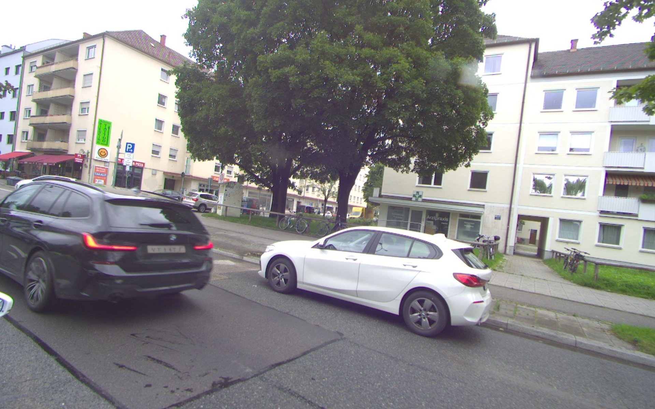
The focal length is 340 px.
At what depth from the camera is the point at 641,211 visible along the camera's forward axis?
69.9 ft

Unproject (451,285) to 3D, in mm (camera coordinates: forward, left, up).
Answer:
(4749, -1723, -976)

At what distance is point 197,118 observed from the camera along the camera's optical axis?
53.7 feet

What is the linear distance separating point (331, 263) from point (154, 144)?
38.4m

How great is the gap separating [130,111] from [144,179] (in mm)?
6900

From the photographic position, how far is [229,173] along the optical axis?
1789 inches

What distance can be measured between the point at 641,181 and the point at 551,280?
17.2m

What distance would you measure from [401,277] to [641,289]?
383 inches

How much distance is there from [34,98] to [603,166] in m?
55.8

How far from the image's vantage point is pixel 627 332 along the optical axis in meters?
5.95

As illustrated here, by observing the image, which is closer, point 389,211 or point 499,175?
point 499,175

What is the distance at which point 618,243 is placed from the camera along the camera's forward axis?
873 inches

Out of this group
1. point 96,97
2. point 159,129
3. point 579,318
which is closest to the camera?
point 579,318

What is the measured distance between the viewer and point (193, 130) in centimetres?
1822

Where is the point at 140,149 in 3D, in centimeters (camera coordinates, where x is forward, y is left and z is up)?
(3619, 2030, 666)

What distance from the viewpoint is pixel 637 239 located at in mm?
21390

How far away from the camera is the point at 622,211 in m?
21.8

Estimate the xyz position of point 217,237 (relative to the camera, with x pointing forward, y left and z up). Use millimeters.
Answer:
(4011, 1323, -271)

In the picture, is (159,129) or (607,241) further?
(159,129)

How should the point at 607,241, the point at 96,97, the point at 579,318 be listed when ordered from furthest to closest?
the point at 96,97 → the point at 607,241 → the point at 579,318

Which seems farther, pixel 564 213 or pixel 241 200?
pixel 564 213

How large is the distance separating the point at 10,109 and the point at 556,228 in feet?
203

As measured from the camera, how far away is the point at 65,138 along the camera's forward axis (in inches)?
1505
